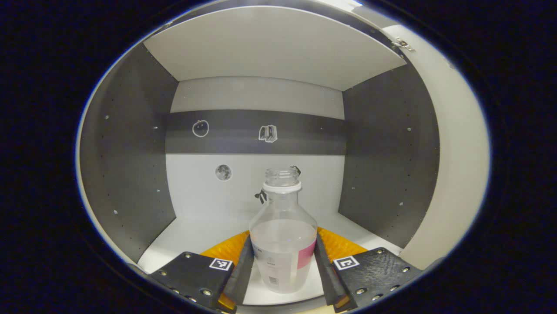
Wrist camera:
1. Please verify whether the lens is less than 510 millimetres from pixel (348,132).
yes
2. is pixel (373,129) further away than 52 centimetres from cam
no
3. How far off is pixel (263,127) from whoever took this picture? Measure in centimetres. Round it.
Maybe 33 centimetres.
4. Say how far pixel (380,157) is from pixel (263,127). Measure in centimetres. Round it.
I'd say 29 centimetres.
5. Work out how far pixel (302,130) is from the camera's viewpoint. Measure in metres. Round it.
It's about 0.35 metres away.
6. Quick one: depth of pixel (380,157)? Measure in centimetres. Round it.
That's 26 centimetres.
